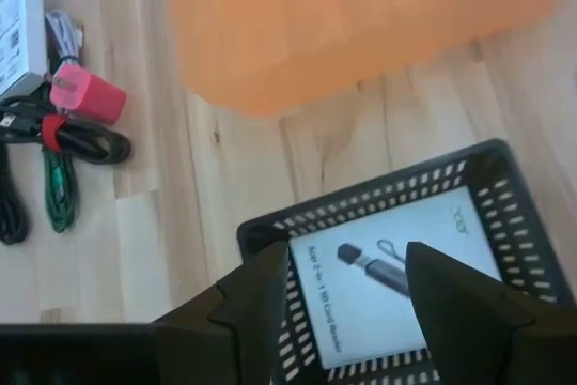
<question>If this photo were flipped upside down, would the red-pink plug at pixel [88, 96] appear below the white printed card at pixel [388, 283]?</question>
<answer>yes</answer>
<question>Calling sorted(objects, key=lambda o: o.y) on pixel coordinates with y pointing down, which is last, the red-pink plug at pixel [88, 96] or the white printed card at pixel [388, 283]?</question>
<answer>the white printed card</answer>
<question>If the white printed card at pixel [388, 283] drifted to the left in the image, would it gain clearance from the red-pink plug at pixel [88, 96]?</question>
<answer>no</answer>
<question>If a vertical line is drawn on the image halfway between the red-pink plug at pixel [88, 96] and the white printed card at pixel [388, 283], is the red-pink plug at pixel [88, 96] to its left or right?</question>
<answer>left</answer>
